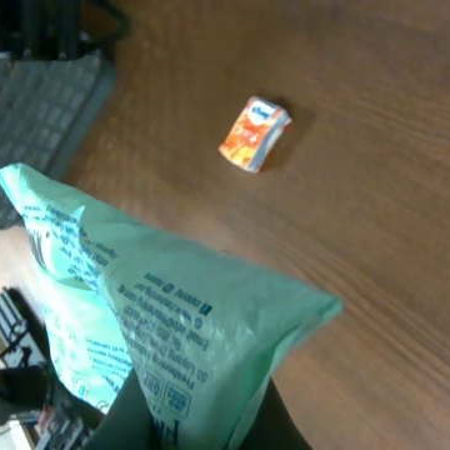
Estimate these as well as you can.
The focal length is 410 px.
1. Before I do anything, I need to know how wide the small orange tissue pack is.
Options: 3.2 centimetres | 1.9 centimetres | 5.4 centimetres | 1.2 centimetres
5.4 centimetres
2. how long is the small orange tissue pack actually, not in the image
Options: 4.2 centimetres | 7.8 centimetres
7.8 centimetres
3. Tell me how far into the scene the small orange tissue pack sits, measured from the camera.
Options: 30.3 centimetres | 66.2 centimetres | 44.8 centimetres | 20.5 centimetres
44.8 centimetres
